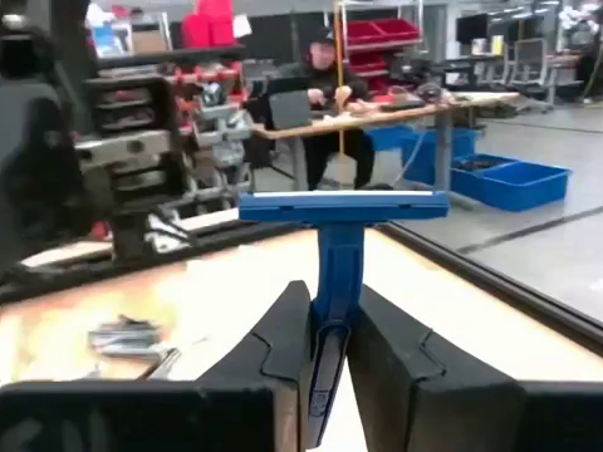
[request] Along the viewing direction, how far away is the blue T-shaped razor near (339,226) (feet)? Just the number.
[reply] 0.3
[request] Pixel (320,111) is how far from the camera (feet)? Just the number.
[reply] 8.2
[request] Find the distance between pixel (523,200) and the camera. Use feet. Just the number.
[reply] 9.4
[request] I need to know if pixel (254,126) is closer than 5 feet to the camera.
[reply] no
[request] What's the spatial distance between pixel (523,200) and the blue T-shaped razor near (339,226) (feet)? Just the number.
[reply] 10.4
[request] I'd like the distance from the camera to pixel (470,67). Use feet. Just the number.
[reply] 16.6
